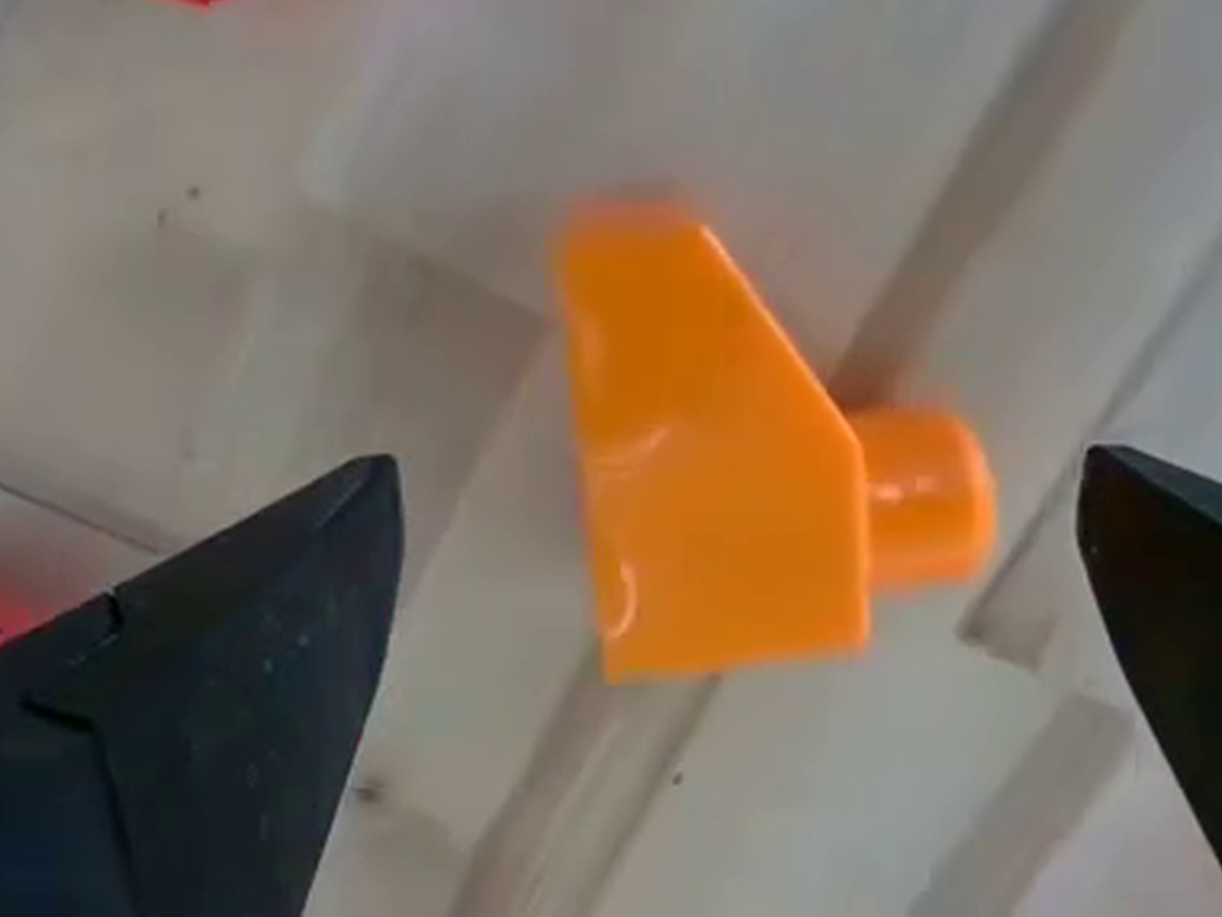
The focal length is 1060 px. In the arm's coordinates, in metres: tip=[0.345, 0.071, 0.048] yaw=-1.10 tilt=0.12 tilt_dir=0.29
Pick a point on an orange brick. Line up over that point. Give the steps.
Orange brick: at (721, 474)
Going straight down, the gripper lands at: (747, 419)
Offset right in the picture ≈ -0.003 m
Offset up in the picture ≈ -0.008 m
Picture right, in the arm's axes = (cos(yaw), sin(yaw)) = (cos(-1.10), sin(-1.10)) = (0.454, -0.891)
Picture up, in the arm's axes = (-sin(yaw), cos(yaw)) = (0.891, 0.454)
Move = offset right · picture right + offset up · picture up = -0.003 · (0.454, -0.891) + (-0.008) · (0.891, 0.454) = (-0.008, -0.001) m
Goal = tip + move = (0.345, 0.071) + (-0.008, -0.001) = (0.337, 0.070) m
Length of the move = √((-0.008)² + (-0.001)²) = 0.008 m
Lined up already (within 0.02 m)? 0.008 < 0.02, so yes
